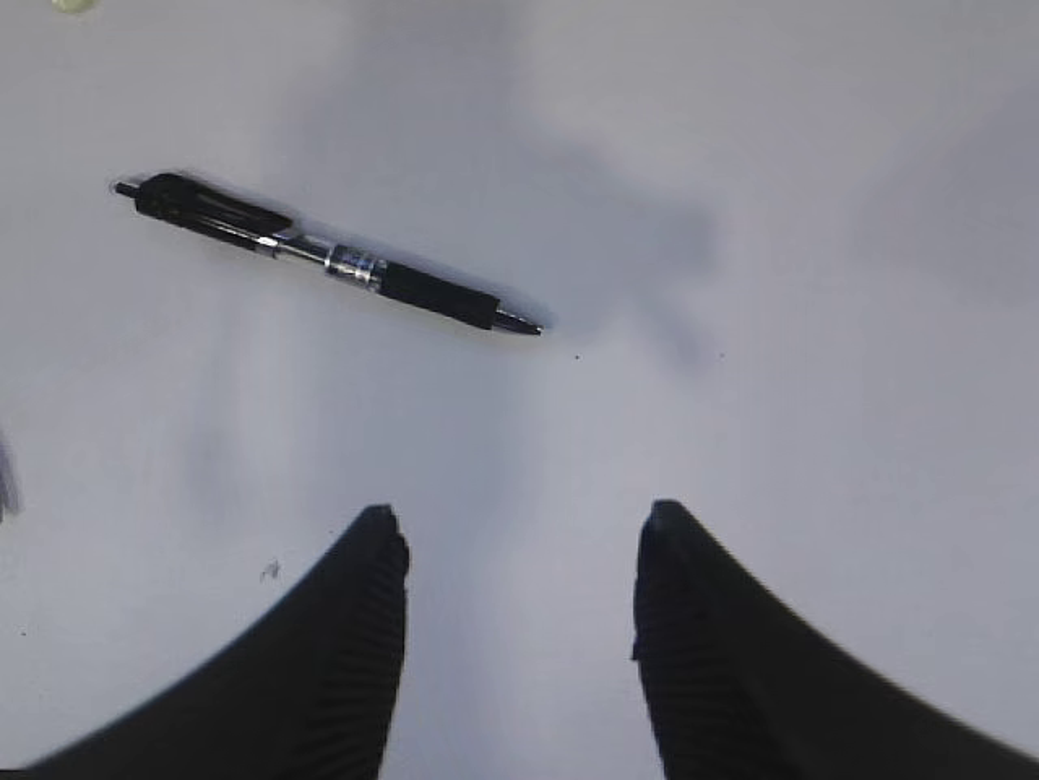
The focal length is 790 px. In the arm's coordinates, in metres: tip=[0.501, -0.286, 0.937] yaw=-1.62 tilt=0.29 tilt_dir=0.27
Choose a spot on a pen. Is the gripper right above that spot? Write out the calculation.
Pen: at (174, 199)
Spot straight below the gripper: (547, 367)
Gap right in the image: about -0.122 m
Gap up in the image: about 0.055 m
Image right, in the arm's axes = (cos(yaw), sin(yaw)) = (cos(-1.62), sin(-1.62)) = (-0.049, -0.999)
Image up, in the arm's axes = (-sin(yaw), cos(yaw)) = (0.999, -0.049)
Move = gap right * image right + gap up * image up = -0.122 * (-0.049, -0.999) + 0.055 * (0.999, -0.049) = (0.061, 0.119) m
Target = tip + move = (0.501, -0.286) + (0.061, 0.119) = (0.562, -0.167) m
Distance to move = sqrt(0.061^2 + 0.119^2) = 0.134 m
Lined up (within 0.02 m)? 0.134 >= 0.02, so no
